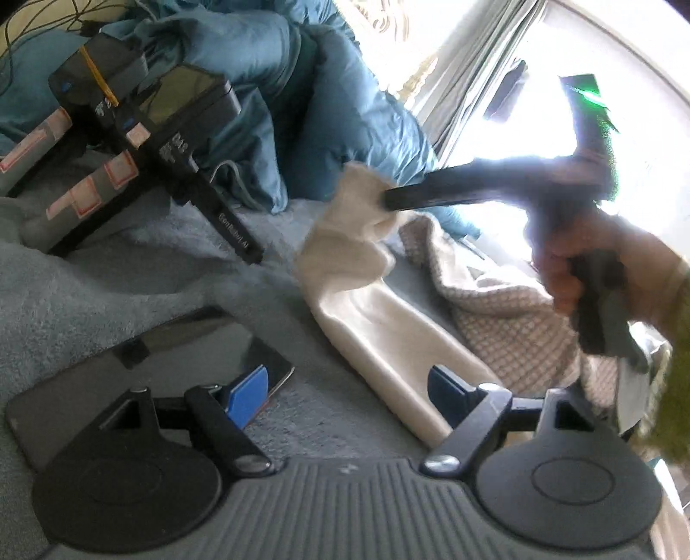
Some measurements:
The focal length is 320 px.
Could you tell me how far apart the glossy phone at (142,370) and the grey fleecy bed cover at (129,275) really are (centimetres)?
7.9
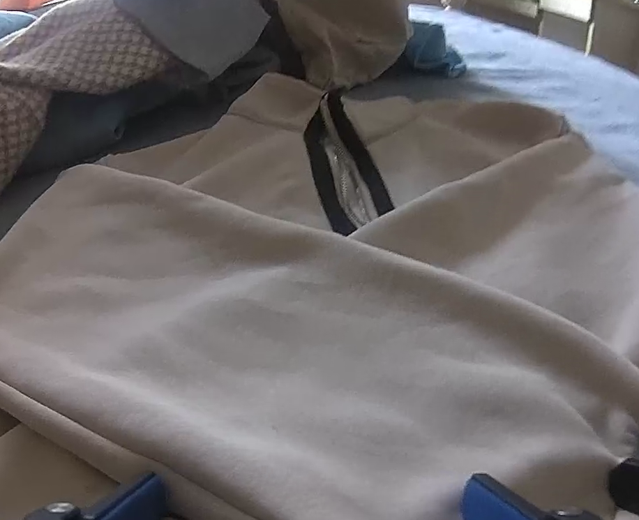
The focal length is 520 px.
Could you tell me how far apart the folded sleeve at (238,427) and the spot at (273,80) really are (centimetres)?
36.3
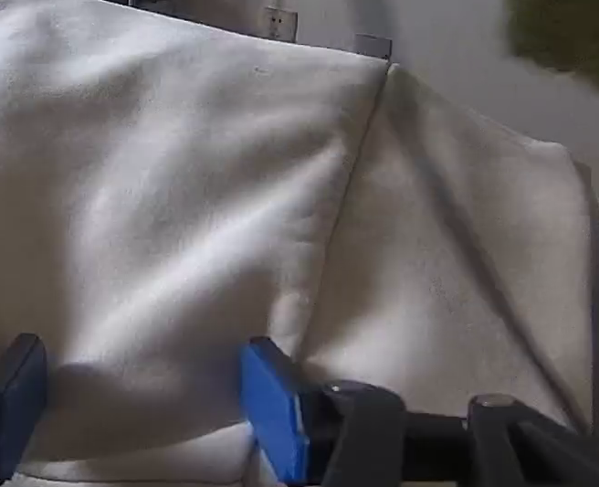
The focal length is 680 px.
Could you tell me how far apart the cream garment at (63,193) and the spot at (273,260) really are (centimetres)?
6.2
